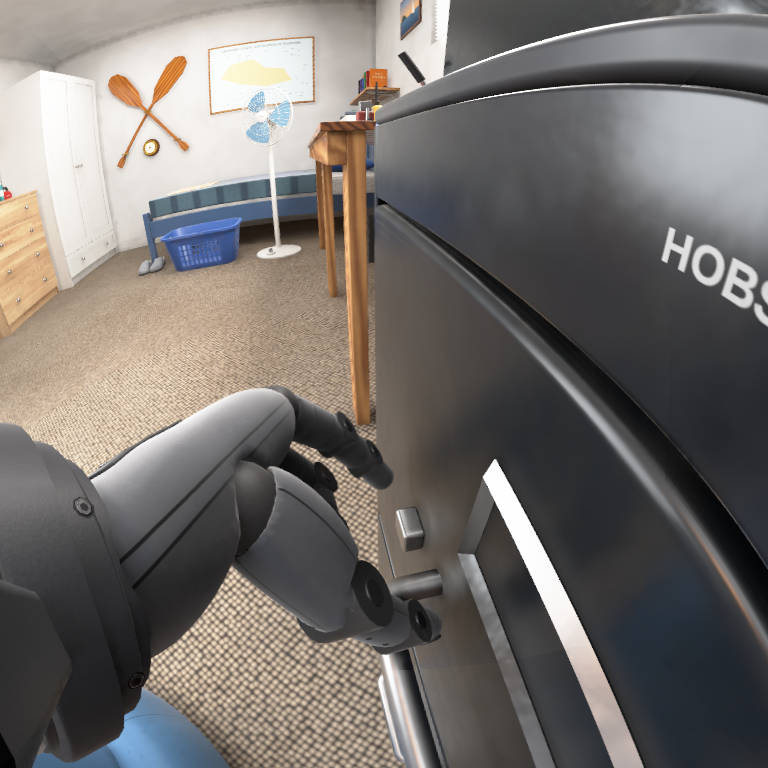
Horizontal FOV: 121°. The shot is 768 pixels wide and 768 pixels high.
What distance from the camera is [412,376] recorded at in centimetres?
17.0

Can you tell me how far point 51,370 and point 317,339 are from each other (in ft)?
4.473

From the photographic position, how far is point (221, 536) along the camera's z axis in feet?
0.208

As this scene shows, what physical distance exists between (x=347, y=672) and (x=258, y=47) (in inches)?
167.38

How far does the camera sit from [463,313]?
10.2 cm

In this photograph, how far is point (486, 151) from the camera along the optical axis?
0.245 feet

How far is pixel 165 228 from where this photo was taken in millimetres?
2337

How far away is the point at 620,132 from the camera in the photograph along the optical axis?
36 mm

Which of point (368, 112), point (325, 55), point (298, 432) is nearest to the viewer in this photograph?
point (298, 432)

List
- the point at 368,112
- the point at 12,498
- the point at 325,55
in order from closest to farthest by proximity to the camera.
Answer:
the point at 12,498
the point at 368,112
the point at 325,55

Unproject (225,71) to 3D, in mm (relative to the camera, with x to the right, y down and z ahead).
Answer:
(-1513, -2983, 2335)

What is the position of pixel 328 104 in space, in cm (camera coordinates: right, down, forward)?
(-54.2, -272.7, 280.1)

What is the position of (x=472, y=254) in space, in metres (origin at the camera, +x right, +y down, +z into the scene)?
(0.024, -0.036, 0.094)

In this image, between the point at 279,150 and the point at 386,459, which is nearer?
the point at 386,459

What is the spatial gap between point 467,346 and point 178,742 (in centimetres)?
61.5

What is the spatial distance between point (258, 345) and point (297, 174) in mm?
1844

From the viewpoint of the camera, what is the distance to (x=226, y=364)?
1263 mm

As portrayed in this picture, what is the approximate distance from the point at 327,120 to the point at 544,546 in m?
3.905

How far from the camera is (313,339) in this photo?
1.403 m

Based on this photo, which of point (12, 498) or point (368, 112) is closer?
point (12, 498)

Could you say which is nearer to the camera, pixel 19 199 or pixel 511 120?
pixel 511 120

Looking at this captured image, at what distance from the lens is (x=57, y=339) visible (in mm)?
1501

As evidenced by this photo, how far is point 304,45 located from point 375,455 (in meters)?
3.989
